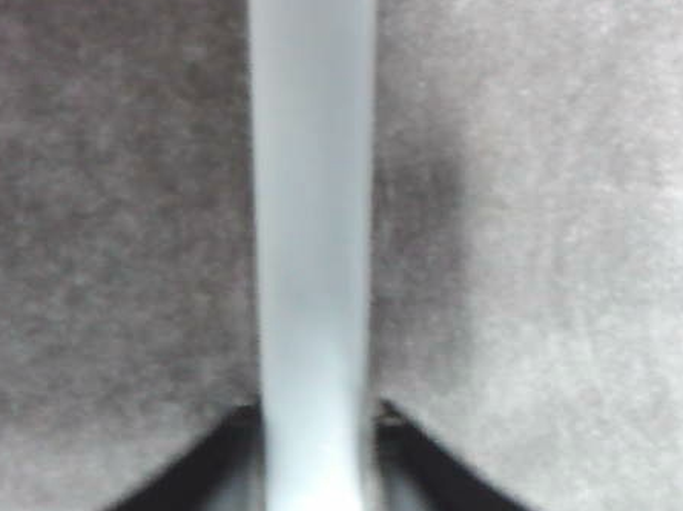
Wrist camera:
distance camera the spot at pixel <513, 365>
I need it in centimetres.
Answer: 14.8
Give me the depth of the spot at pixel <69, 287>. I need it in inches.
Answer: 4.8
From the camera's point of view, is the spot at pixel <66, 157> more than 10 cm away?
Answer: yep
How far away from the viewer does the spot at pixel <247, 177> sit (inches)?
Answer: 5.0
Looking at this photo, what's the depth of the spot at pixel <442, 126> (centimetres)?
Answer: 13.9
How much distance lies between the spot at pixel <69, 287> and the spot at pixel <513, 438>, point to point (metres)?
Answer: 0.096
